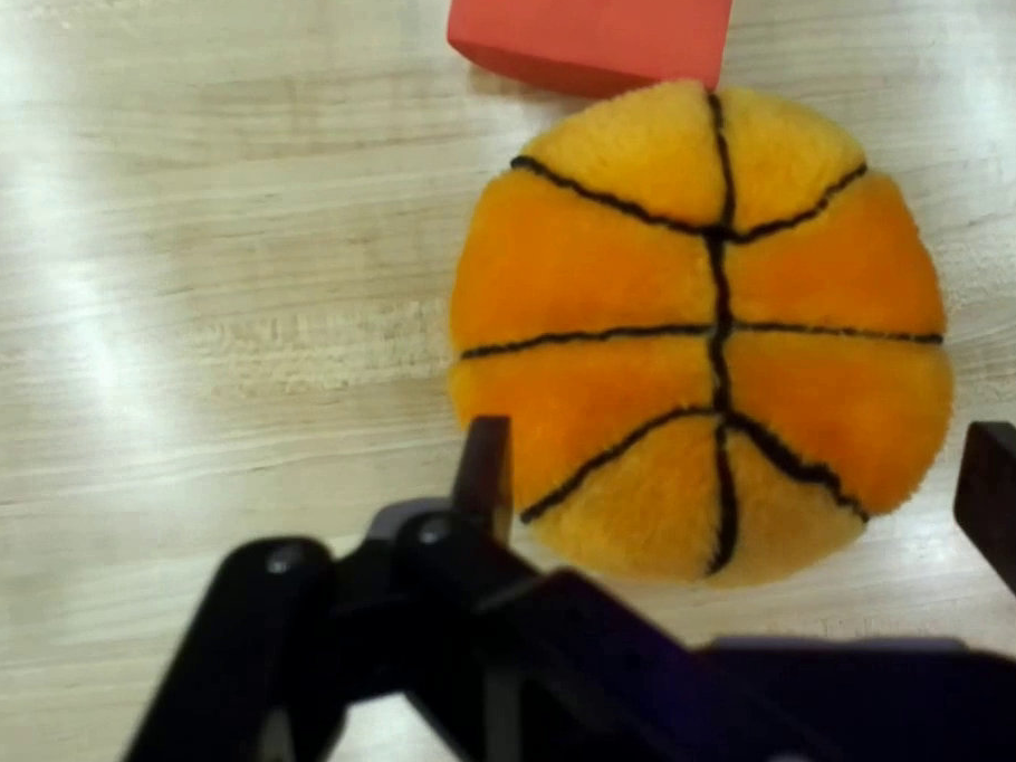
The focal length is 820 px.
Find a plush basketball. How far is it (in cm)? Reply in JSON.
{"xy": [697, 305], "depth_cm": 18.1}
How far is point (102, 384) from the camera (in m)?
0.28
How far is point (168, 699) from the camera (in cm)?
8.3
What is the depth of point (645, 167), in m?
0.19
